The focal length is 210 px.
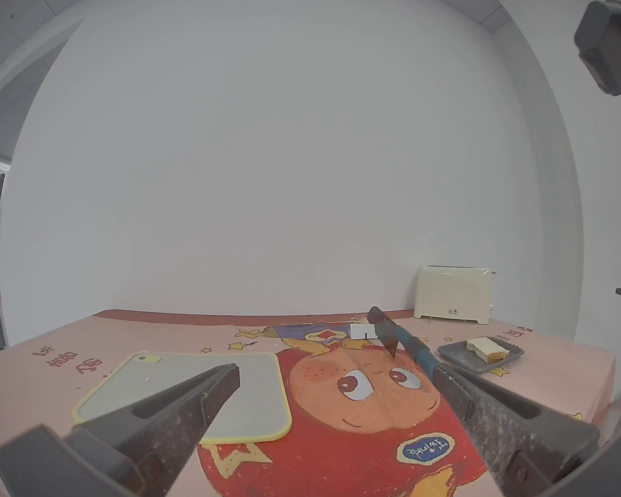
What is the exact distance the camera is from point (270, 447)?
153mm

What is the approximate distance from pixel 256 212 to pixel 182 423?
61.0 cm

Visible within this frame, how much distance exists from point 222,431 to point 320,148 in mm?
723

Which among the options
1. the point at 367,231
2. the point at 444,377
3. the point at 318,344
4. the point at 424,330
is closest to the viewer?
the point at 444,377

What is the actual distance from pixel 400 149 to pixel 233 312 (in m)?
0.792

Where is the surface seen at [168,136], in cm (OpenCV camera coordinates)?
(-47.6, -37.8, 59.8)

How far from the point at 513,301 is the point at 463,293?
0.654 metres

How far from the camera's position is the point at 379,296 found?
673 mm

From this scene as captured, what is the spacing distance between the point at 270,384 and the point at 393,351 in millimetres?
226

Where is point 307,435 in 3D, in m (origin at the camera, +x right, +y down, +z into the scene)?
(-0.007, 0.190, 0.170)

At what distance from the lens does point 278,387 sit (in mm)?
255

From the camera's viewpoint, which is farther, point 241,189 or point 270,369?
point 241,189

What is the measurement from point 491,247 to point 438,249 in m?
0.325

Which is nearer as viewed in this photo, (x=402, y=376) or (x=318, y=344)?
(x=402, y=376)

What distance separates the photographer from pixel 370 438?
0.161m

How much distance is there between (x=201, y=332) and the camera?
44.4 centimetres

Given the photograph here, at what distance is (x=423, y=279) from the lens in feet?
1.908

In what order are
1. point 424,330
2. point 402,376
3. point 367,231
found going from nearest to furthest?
1. point 402,376
2. point 424,330
3. point 367,231

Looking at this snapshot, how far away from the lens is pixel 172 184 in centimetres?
59.6

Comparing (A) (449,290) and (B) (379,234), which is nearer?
(A) (449,290)

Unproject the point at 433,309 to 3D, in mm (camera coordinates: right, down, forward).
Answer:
(362, 180, 554)

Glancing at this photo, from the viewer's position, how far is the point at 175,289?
581 millimetres

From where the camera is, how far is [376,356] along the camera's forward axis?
0.349 meters
